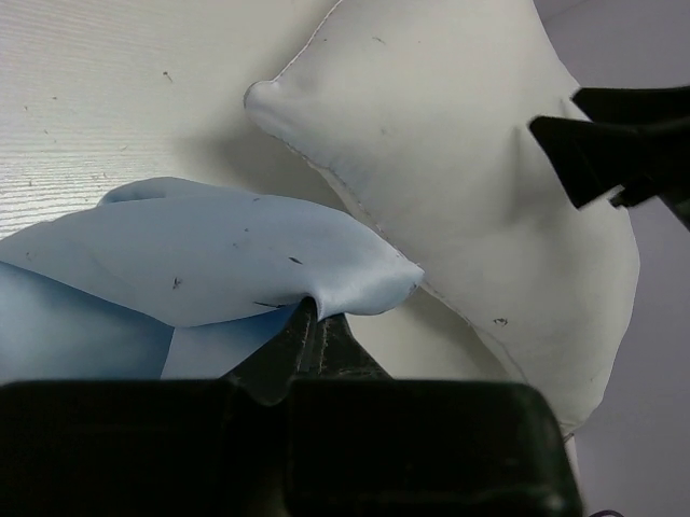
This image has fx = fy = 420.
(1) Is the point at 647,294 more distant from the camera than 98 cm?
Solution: No
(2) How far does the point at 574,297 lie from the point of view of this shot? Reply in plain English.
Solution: The range from the camera to the point at 574,297 is 45.4 cm.
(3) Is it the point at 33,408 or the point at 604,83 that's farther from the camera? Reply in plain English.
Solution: Comparing the point at 604,83 and the point at 33,408, the more distant object is the point at 604,83.
